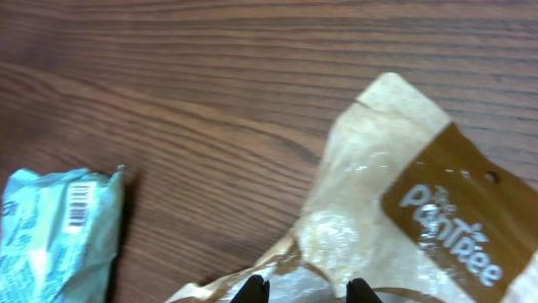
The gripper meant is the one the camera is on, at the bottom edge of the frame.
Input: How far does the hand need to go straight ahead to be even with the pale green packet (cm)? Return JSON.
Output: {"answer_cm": 9.0}
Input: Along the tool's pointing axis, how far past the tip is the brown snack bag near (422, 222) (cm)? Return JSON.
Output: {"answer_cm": 5.5}
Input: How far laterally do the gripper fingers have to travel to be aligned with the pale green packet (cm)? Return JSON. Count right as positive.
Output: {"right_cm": -14.7}
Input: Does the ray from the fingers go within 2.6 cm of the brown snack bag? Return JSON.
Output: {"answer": false}
